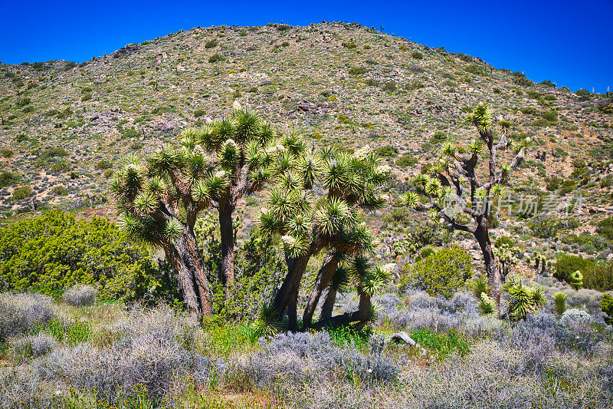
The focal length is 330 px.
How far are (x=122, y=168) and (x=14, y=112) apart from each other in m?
38.8

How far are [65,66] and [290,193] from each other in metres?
60.5

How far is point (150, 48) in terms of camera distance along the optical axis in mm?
49656

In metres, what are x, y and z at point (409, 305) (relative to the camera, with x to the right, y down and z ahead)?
(2.92, 2.84, 9.32)

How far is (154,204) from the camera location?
19.0 ft

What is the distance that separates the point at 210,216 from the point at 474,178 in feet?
25.1

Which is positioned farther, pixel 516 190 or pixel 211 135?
pixel 516 190

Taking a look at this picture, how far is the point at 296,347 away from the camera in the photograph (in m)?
4.52

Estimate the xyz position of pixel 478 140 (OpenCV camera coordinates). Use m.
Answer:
(4.98, -1.84, 9.53)

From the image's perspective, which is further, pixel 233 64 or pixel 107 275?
pixel 233 64

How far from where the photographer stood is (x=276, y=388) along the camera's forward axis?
151 inches

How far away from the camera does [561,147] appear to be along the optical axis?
27531mm

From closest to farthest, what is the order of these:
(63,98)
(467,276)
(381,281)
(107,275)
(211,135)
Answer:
1. (381,281)
2. (211,135)
3. (107,275)
4. (467,276)
5. (63,98)

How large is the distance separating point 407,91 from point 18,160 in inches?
1430

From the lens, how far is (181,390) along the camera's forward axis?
3.64 m

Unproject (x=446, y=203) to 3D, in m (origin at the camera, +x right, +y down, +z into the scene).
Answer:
(4.19, -0.02, 9.86)

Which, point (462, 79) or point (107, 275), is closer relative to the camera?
point (107, 275)

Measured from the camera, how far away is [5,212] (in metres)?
19.5

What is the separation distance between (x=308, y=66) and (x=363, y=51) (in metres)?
9.32

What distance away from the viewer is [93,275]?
8625mm

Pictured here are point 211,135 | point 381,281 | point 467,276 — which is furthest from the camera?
point 467,276

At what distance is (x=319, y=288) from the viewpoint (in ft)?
18.9

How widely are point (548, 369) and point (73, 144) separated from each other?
110 ft
